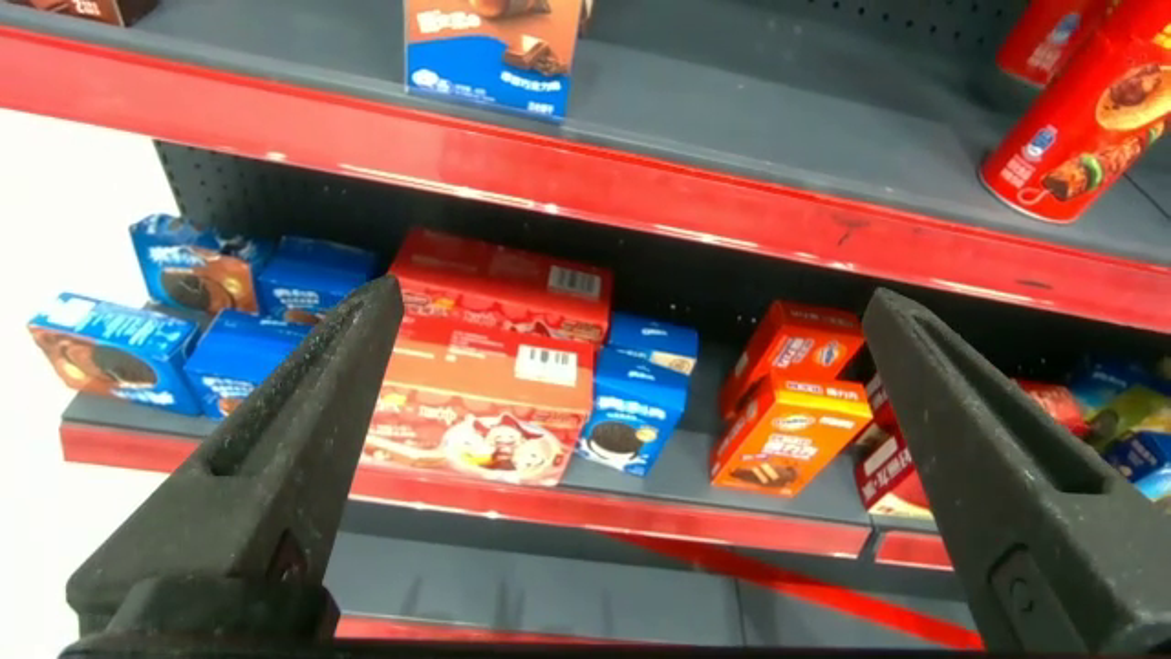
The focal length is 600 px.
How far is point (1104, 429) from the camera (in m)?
0.787
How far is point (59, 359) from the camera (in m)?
0.591
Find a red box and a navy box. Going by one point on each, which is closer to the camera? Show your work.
Red box: at (485, 284), depth ≈ 63.7 cm
Navy box: at (116, 346), depth ≈ 57.1 cm
Depths: 57.1 < 63.7
Answer: navy box
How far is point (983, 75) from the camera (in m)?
0.541
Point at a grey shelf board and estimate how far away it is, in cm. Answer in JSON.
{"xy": [734, 88], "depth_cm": 41.9}
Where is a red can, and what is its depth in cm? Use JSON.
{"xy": [1091, 125], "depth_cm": 35.5}
